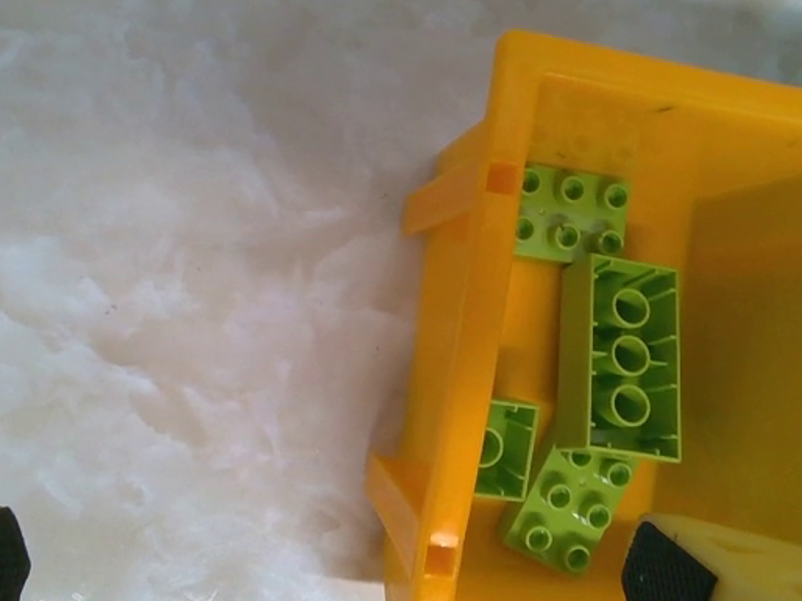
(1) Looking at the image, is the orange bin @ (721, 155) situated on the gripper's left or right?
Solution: right
